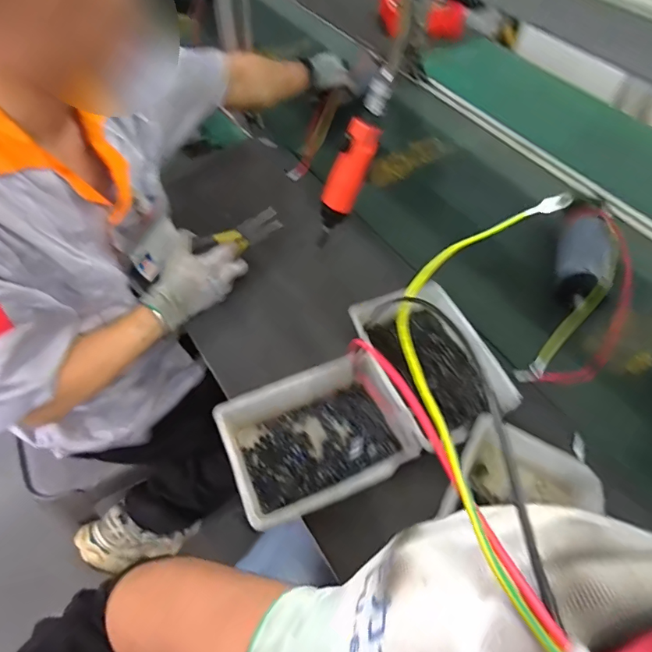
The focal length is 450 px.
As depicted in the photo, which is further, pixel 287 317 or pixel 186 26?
pixel 186 26

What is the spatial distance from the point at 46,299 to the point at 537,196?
0.88 meters

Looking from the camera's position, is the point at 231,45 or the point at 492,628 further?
the point at 231,45

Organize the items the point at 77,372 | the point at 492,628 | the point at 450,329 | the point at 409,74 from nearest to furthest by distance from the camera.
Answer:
the point at 492,628 → the point at 77,372 → the point at 450,329 → the point at 409,74

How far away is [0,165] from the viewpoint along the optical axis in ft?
1.40

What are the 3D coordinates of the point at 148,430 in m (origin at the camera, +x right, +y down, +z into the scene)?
(-0.272, 0.161, 0.691)

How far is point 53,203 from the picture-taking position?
481 mm

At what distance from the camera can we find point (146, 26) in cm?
48.6

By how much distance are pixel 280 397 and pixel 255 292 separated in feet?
0.69

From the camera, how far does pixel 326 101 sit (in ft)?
3.11

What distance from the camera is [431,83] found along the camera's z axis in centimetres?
111.7

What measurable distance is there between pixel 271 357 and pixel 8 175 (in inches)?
15.34

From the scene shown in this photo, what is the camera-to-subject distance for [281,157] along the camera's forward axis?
0.85 m

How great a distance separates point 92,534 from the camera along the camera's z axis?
0.83 metres

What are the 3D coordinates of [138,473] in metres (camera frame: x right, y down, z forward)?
(-0.346, 0.272, 0.831)

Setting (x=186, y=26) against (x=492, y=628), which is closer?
(x=492, y=628)

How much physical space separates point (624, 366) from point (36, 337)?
79.9 centimetres

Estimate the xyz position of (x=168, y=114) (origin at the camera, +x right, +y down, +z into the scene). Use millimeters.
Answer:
(-251, -338, 718)

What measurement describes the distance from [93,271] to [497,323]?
561 mm

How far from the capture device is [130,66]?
50.5cm

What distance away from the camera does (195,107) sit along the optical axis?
2.411 ft

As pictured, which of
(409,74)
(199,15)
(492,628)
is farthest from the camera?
(199,15)

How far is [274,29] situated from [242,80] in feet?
1.70
